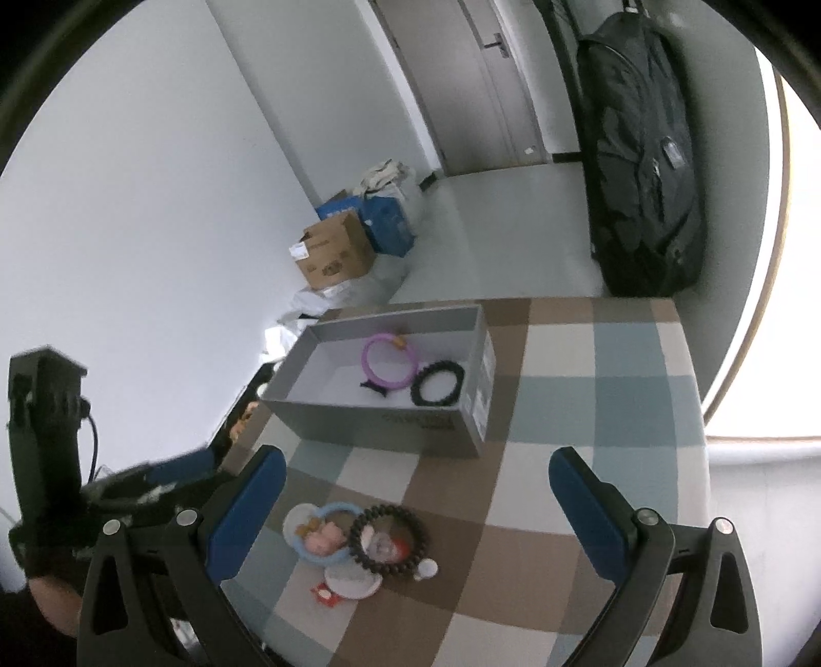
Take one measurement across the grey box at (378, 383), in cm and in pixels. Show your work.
Physical size ≈ 11.6 cm
Opposite edges: (372, 448), (385, 313)
Apparent size = √((385 − 372)² + (448 − 313)²) = 136 px
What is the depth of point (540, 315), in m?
0.294
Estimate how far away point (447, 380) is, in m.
0.276
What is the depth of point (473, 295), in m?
1.072
